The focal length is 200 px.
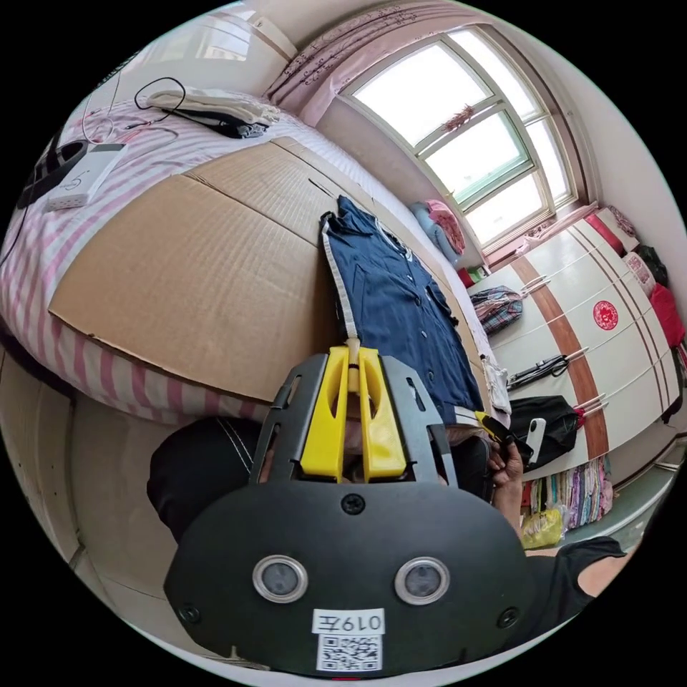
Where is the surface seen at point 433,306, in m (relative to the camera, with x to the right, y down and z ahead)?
(0.321, -0.154, 0.699)

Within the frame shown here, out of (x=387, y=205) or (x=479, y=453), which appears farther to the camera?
(x=387, y=205)

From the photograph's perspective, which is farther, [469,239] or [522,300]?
[469,239]

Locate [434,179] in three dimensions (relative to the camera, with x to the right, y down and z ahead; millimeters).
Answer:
(1080, -2061, 1812)

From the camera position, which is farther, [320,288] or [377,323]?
[377,323]

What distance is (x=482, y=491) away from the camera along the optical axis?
19.54 inches

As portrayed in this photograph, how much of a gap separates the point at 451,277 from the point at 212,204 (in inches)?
78.00

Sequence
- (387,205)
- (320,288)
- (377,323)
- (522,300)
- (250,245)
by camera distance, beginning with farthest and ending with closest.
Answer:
(522,300), (387,205), (377,323), (320,288), (250,245)

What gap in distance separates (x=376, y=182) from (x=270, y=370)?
2192 mm

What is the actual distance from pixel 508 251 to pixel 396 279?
3568 mm

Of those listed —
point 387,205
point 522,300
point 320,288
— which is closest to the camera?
point 320,288

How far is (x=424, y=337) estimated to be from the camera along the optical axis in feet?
1.660

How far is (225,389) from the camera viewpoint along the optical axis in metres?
0.169

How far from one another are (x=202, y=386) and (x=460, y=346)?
2.631 feet

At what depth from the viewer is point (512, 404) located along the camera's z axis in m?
1.773

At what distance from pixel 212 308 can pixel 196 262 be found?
6.7 cm

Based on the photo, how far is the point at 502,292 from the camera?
7.343 ft

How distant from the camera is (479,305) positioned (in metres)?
2.387

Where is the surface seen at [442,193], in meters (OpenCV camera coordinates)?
(1.232, -1.984, 1.958)

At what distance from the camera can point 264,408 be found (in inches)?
7.89

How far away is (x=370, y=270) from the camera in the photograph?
1.460 ft

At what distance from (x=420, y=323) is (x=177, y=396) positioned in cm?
53.5

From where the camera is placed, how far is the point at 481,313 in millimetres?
2307
